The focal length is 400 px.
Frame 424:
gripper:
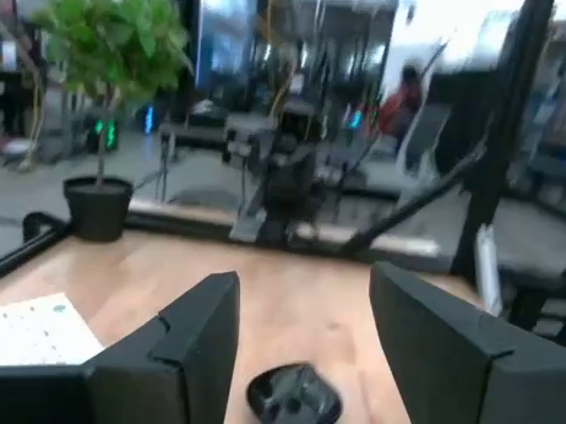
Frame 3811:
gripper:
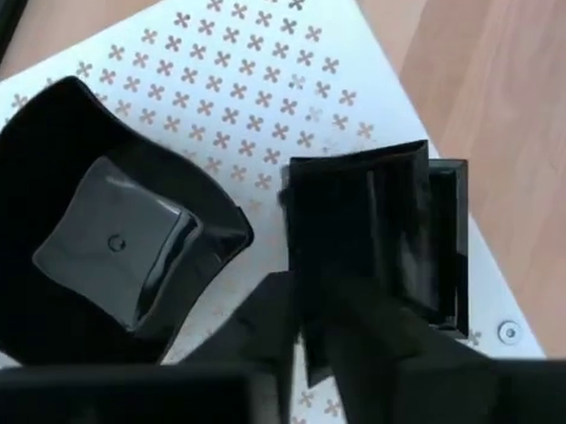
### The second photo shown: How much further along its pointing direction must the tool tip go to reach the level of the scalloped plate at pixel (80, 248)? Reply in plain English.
The gripper's remaining advance to be level with the scalloped plate at pixel (80, 248) is 4.9 cm.

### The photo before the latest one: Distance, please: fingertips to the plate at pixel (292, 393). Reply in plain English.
The plate at pixel (292, 393) is located 31.0 cm from the end effector's fingertips.

